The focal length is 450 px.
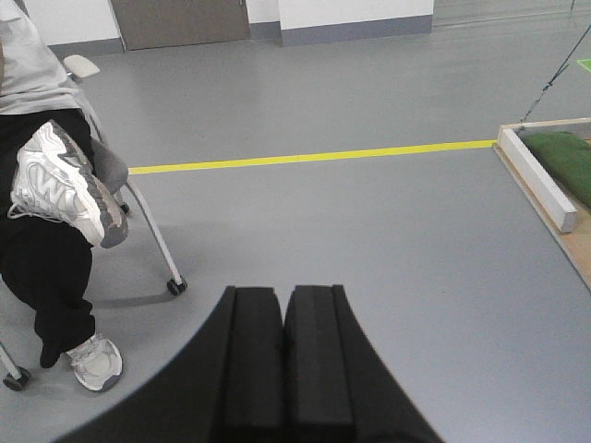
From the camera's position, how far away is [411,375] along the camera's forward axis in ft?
3.478

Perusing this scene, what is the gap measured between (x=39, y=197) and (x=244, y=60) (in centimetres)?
223.9

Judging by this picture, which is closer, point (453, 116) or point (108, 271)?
point (108, 271)

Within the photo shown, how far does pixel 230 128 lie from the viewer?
86.38 inches

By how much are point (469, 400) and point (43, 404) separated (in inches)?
38.90

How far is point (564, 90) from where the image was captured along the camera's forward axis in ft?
6.925

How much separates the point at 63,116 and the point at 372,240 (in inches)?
36.53

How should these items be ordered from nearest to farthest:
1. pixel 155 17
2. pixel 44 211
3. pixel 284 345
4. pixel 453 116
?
pixel 284 345
pixel 44 211
pixel 453 116
pixel 155 17

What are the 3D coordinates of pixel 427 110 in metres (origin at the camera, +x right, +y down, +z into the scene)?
(0.649, -0.413, 2.099)

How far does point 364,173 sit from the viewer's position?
174.0 centimetres

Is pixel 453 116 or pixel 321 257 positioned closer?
pixel 321 257

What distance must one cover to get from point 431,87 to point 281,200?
3.682 ft

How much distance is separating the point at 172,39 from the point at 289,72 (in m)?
1.132

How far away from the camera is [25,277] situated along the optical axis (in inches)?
38.96

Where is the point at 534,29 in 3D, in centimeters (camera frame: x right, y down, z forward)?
(149.3, -102.9, 276.7)

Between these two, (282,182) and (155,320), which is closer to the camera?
(155,320)

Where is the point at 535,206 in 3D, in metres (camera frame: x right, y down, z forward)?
(0.801, 0.018, 1.478)

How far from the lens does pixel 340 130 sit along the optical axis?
204.6 cm

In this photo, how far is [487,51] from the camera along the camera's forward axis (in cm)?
258.2

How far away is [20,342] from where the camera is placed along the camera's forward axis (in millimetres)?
1279

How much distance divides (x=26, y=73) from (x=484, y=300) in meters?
1.200

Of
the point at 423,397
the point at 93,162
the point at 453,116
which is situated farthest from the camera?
the point at 453,116

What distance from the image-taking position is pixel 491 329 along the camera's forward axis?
1.133 m
